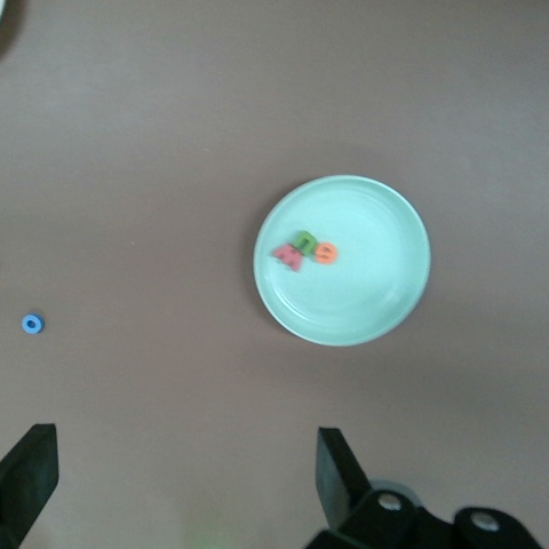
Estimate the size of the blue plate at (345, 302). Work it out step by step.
Physical span ≈ 19.9 cm
Opposite edges: (254, 260), (429, 260)
Span in the image = 429 - 254 = 175 px
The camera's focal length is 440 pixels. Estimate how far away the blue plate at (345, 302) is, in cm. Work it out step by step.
Distance = focal length · physical span / span in the image = 440 · 19.9 / 175 = 50.0 cm
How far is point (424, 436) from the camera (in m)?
0.581
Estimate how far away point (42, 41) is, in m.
0.492
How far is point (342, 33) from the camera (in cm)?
47.4
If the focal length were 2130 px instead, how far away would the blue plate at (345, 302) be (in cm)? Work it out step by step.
Distance = focal length · physical span / span in the image = 2130 · 19.9 / 175 = 242.2 cm
